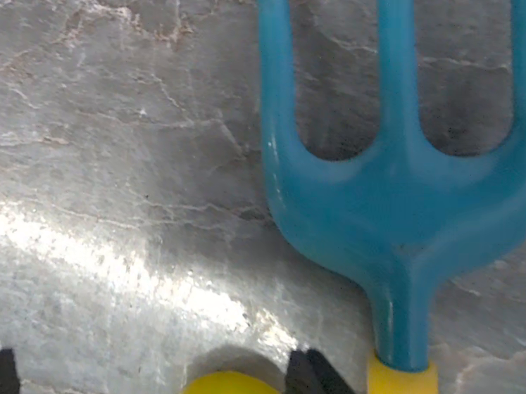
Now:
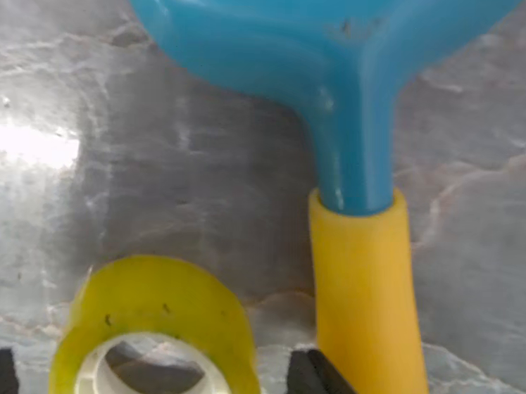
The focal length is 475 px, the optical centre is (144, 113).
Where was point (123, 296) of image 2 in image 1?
out of view
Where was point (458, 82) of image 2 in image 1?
[477, 289]
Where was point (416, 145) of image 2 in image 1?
[446, 328]
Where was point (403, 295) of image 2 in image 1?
out of view
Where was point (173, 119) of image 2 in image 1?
[273, 275]
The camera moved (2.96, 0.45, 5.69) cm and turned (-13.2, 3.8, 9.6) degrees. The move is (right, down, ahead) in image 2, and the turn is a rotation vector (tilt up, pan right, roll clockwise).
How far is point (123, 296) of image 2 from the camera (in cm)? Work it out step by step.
In image 1: out of view, so can't triangulate
Depth by eye ≈ 10.5 cm
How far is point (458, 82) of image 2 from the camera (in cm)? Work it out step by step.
In image 1: (477, 289)
Lens distortion: small, but non-square pixels can throw off triangulation
Depth by eye ≈ 9.8 cm
